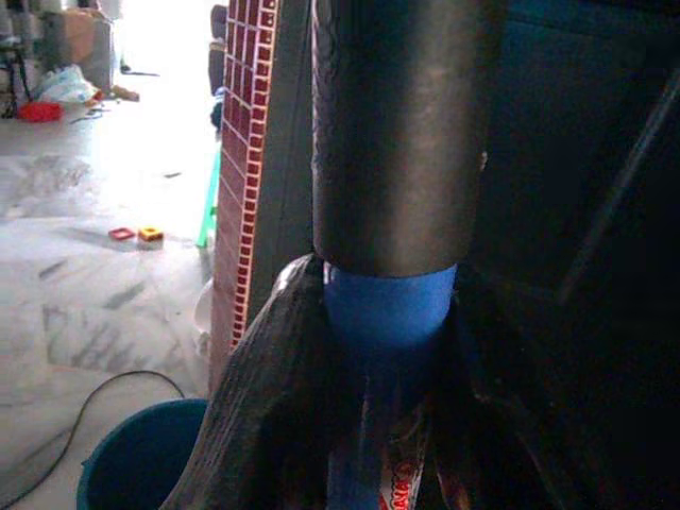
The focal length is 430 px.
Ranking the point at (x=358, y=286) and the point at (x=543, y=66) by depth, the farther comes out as the point at (x=543, y=66).
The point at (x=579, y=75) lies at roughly 484 millimeters from the camera.
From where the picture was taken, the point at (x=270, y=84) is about 561 millimeters away.
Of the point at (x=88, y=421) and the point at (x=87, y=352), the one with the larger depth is the point at (x=87, y=352).
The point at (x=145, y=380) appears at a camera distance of 1068 millimeters.
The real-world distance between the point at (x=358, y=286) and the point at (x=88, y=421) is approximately 1117 millimeters.
